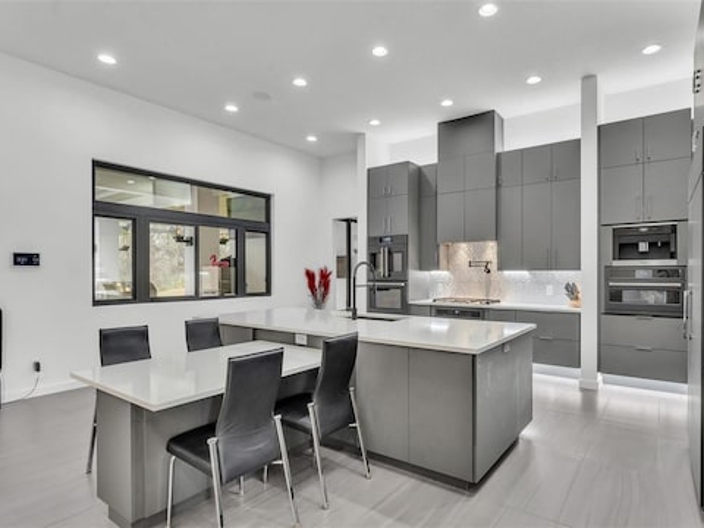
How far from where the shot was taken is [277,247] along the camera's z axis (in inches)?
279

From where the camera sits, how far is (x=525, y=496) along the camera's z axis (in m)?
2.27

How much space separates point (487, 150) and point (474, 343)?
367 centimetres

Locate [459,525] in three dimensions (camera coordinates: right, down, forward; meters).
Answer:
(0.57, 1.36, 2.05)

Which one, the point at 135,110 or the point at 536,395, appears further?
the point at 135,110

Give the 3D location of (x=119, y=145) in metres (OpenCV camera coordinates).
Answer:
(-2.73, -1.41, 5.17)

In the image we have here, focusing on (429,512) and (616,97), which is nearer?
(429,512)

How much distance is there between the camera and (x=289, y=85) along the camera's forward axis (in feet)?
15.8

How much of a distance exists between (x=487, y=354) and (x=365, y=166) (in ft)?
15.0

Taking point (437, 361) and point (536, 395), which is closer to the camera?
point (437, 361)

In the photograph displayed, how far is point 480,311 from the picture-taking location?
5.13 m

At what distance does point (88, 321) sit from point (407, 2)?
4.68 m

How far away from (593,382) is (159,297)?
5466mm

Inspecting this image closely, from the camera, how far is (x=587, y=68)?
13.2 feet

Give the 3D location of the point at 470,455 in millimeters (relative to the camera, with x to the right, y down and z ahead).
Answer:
(701, 1123, 2314)

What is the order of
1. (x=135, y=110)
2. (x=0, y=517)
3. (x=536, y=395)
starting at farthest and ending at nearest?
(x=135, y=110) > (x=536, y=395) > (x=0, y=517)

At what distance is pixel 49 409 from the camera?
13.6 feet

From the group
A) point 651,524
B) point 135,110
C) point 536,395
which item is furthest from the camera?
point 135,110

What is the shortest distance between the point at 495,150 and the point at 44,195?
5177mm

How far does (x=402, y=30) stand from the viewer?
11.6ft

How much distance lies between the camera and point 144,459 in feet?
7.06

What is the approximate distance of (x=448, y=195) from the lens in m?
5.62

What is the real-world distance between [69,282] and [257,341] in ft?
8.65
